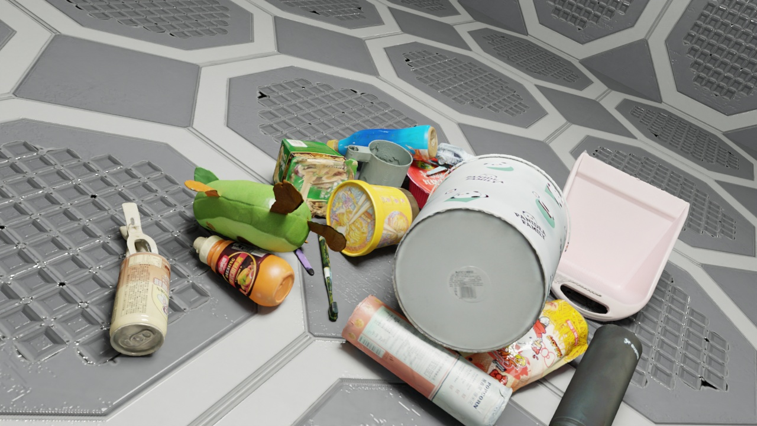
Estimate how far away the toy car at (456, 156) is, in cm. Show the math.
Opposite edges: (437, 147), (473, 157)
True size ≈ 7.3 cm
Apparent size = √((473 - 437)² + (157 - 147)²) = 37 px
Focal length ≈ 540 px
Distance = focal length × true size / apparent size = 540 × 7.3 / 37 = 106.5 cm
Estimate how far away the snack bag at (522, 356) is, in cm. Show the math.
Opposite edges: (488, 374), (583, 316)
True size ≈ 16.3 cm
Apparent size = √((583 - 488)² + (374 - 316)²) = 111 px
Distance = focal length × true size / apparent size = 540 × 16.3 / 111 = 79.3 cm
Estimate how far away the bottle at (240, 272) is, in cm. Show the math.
Opposite edges: (193, 243), (289, 291)
True size ≈ 14.5 cm
Apparent size = √((289 - 193)² + (291 - 243)²) = 107 px
Distance = focal length × true size / apparent size = 540 × 14.5 / 107 = 73.2 cm
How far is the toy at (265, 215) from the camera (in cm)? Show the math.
Opposite edges: (192, 209), (343, 234)
True size ≈ 21.0 cm
Apparent size = √((343 - 192)² + (234 - 209)²) = 153 px
Distance = focal length × true size / apparent size = 540 × 21.0 / 153 = 74.1 cm
